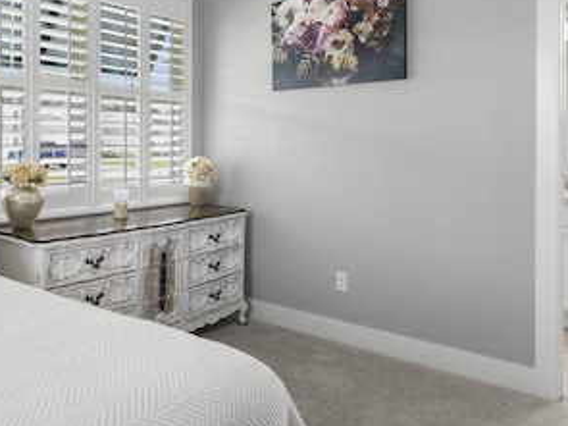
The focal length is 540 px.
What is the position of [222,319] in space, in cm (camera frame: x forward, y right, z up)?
(357, -42, -67)

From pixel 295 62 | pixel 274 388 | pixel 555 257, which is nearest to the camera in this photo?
pixel 274 388

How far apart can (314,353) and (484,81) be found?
67.1 inches

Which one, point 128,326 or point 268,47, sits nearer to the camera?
point 128,326

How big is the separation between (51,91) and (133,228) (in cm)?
87

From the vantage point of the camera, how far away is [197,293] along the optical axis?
3.24 meters

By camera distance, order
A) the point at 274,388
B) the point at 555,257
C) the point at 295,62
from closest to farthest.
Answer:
the point at 274,388 → the point at 555,257 → the point at 295,62

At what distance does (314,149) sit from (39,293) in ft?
6.78

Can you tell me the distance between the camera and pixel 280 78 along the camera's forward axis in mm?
3429

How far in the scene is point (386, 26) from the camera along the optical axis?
3049 millimetres

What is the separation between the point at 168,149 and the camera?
3.55m

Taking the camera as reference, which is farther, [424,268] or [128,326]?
[424,268]

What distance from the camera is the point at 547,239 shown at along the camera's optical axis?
2.79 meters

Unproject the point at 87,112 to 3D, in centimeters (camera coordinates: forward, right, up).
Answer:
(294, -114, 58)

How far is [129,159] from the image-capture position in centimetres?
327

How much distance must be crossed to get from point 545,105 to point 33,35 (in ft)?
8.28

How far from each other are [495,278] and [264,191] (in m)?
1.41

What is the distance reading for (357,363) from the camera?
3.14 meters

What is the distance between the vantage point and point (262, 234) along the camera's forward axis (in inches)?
145

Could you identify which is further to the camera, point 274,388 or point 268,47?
point 268,47

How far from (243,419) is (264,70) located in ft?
8.93

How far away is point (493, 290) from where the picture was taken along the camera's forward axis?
2970 millimetres

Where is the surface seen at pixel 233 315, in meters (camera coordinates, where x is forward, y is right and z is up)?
(3.70, -0.36, -0.67)
